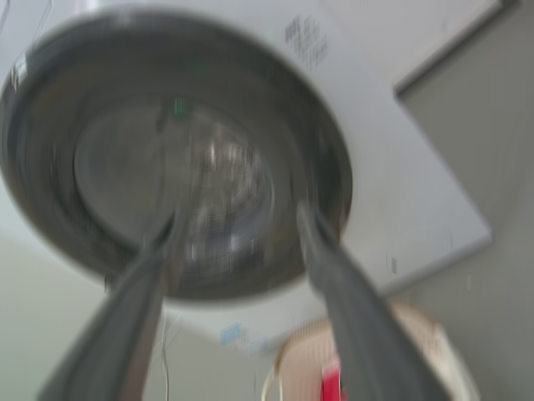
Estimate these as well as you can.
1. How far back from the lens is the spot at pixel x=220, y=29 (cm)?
26 cm
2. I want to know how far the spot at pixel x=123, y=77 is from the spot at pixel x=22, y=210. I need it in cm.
29 cm
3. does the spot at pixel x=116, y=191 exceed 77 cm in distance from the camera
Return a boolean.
false
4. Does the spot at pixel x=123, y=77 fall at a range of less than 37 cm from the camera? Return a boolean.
true
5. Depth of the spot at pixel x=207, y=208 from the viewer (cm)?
50 cm
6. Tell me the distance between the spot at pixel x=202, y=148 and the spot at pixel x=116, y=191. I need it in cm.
17 cm
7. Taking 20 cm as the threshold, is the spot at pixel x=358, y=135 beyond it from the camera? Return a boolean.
true
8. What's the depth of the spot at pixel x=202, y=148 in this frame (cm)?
43 cm
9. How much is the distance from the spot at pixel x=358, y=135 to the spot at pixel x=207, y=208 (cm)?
28 cm
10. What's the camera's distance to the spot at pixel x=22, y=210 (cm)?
39 cm
